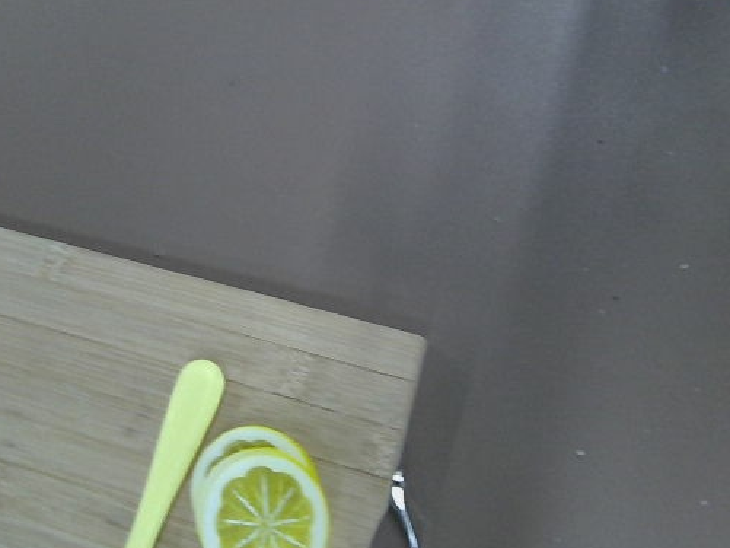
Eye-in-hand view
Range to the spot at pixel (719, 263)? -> 30.0 centimeters
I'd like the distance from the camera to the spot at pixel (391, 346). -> 30.5 centimeters
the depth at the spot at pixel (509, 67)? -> 32.5 centimeters
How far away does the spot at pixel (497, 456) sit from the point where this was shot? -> 30.8 centimeters
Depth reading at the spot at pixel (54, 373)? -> 33.2 centimeters
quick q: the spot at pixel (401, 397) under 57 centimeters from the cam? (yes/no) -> yes
